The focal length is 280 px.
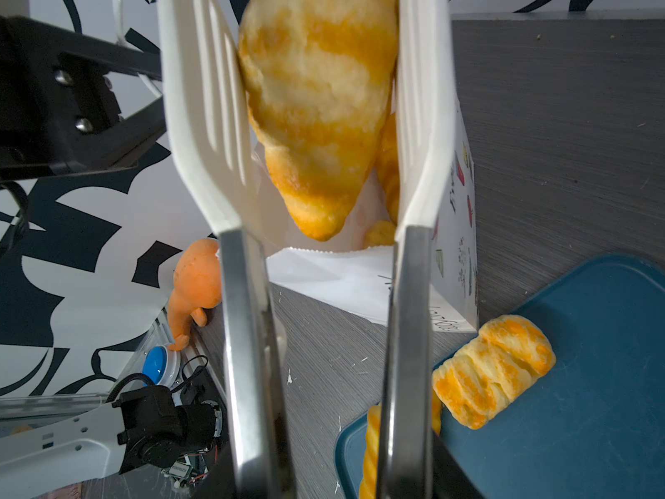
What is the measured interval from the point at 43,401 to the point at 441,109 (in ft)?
2.87

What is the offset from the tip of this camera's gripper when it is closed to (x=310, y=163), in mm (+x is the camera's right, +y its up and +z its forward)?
(-9, 82, 14)

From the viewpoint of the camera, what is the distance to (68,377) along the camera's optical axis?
1.966 feet

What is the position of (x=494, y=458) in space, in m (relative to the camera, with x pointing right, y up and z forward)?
(0.156, -0.186, 0.263)

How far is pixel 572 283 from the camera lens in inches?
10.79

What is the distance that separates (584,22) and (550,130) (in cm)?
15.0

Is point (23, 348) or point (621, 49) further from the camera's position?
point (23, 348)

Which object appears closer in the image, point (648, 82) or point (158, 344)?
point (648, 82)

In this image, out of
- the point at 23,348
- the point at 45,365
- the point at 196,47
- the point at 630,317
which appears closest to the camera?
the point at 196,47

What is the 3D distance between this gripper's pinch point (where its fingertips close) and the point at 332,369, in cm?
31.3

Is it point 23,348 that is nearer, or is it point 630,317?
point 630,317

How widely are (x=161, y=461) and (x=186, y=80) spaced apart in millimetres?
474

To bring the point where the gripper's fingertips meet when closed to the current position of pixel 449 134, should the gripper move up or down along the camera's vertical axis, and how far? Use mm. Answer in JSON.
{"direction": "up", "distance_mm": 77}

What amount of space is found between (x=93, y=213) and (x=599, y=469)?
0.74m

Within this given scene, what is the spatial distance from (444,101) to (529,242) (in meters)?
0.31

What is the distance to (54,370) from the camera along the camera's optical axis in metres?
0.57

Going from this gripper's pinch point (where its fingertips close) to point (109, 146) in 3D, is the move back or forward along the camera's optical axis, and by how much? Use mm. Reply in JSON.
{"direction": "forward", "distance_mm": 61}

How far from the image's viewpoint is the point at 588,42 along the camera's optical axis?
34.6cm

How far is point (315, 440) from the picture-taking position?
36.9 cm

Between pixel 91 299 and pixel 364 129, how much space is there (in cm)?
68.5

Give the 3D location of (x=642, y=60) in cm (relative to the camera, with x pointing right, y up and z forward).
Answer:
(34.5, 19.7, 31.0)

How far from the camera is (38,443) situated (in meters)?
0.30

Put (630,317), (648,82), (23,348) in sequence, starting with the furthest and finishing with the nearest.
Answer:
1. (23,348)
2. (648,82)
3. (630,317)

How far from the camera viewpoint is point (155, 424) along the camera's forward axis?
36.0 cm

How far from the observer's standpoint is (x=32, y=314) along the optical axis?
1.671 feet

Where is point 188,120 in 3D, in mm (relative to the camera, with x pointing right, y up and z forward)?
(-32, 27, 63)

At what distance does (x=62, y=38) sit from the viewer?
0.464ft
